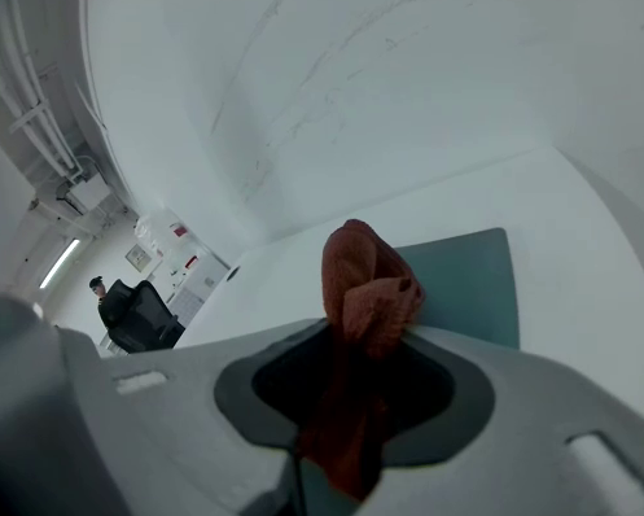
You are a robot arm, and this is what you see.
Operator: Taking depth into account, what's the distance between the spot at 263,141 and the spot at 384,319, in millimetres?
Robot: 376 millimetres
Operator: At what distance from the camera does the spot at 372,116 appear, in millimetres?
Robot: 201 millimetres
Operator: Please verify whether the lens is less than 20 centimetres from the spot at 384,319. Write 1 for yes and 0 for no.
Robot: 1
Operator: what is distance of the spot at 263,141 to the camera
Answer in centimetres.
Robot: 33.2 centimetres
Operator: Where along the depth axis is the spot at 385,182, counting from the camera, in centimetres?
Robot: 26.7 centimetres
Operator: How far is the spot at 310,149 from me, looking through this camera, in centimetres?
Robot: 29.4 centimetres
